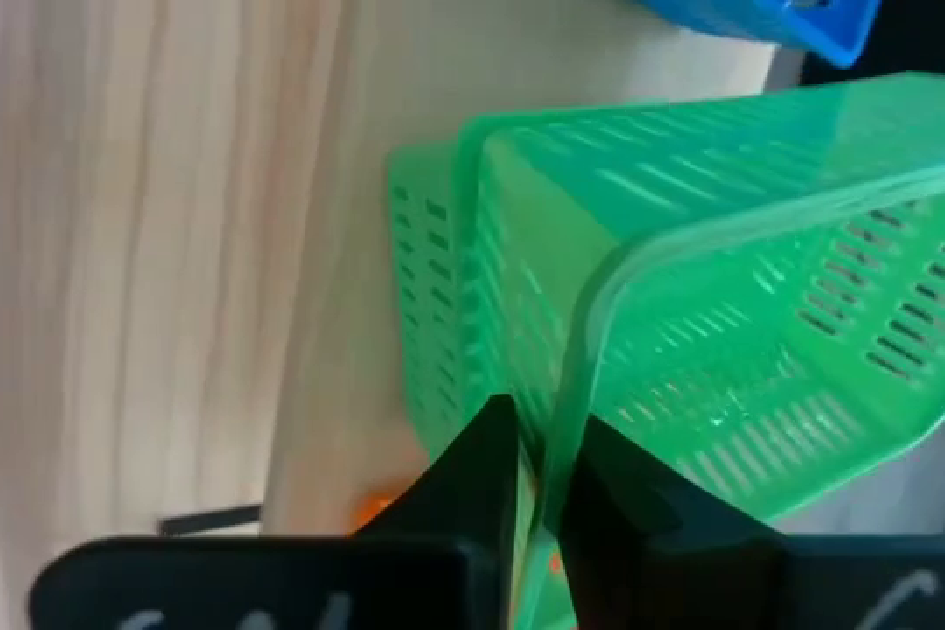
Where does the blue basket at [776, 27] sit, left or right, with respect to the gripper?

right

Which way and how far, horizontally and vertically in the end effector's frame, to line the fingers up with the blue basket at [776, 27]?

75 millimetres right / 78 millimetres up

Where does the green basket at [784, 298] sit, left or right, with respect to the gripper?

right

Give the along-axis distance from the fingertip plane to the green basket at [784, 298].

around 105 millimetres

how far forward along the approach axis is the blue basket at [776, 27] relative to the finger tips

around 91 millimetres

